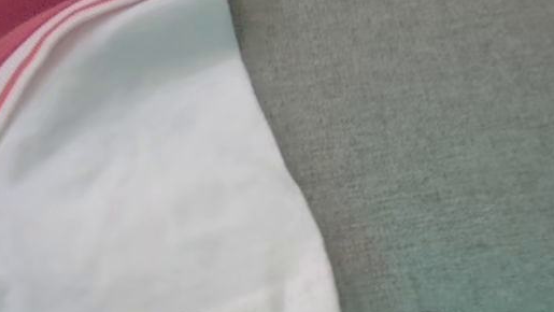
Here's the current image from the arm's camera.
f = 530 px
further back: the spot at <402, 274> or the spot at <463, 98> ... The spot at <463, 98>
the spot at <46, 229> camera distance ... 142 mm
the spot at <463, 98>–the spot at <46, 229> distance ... 117 mm
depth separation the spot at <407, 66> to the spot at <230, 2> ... 26 mm
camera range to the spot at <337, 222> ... 135 mm
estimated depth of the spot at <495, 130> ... 142 mm
